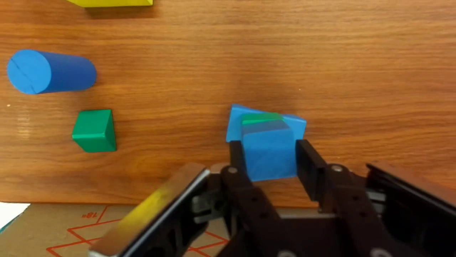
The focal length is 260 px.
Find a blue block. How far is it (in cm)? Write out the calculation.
Location: (43, 72)
Edges: (49, 92), (54, 53)
Size in pixels = sqrt((54 - 49)^2 + (92 - 53)^2) = 39 px
Real size: about 2.9 cm
Depth = focal length * real size / size in pixels = 260 * 2.9 / 39 = 19.3 cm
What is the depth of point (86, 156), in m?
0.251
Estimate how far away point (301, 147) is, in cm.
16.0
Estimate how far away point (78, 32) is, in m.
0.228
